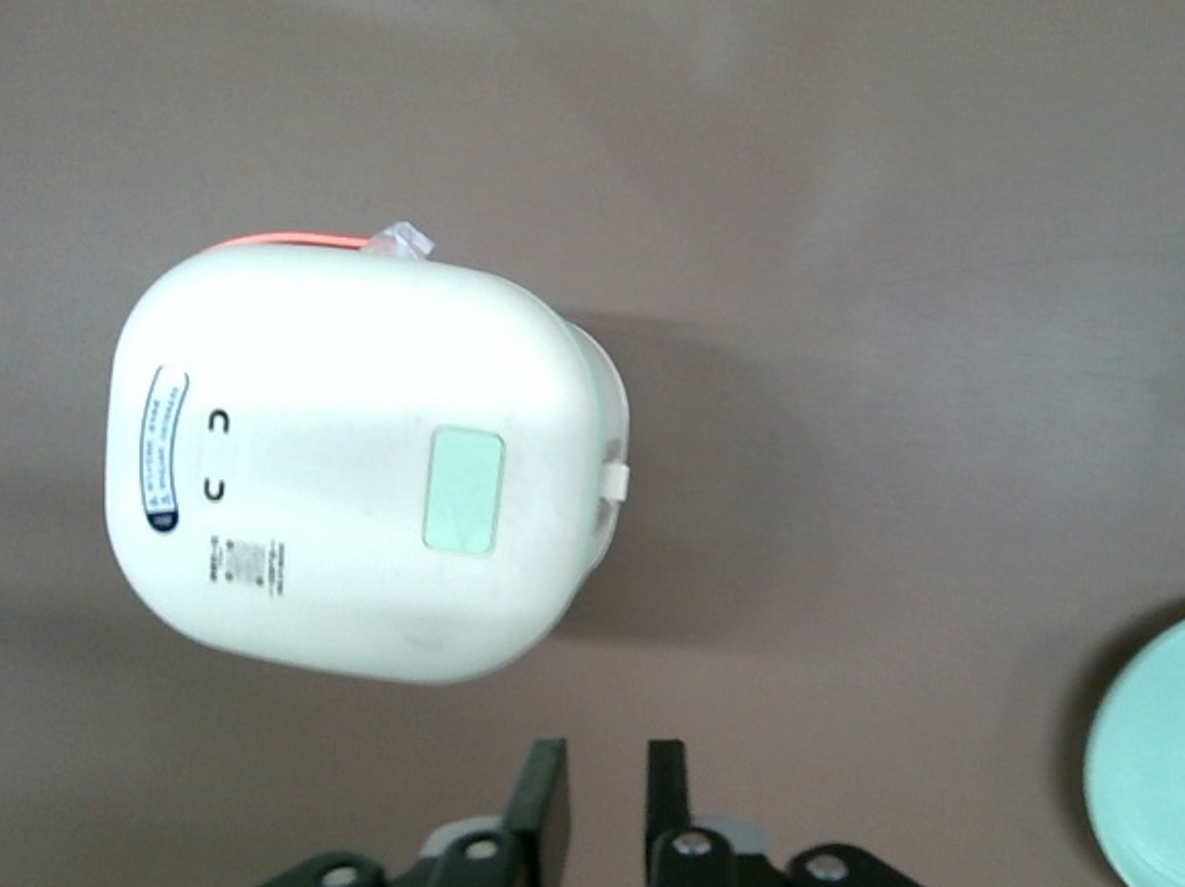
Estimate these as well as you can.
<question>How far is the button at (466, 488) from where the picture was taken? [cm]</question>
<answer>Looks like 27.8cm.</answer>
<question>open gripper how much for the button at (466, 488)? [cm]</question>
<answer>My estimate is 2.6cm.</answer>
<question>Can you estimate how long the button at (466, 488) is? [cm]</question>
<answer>Probably 4.4cm.</answer>
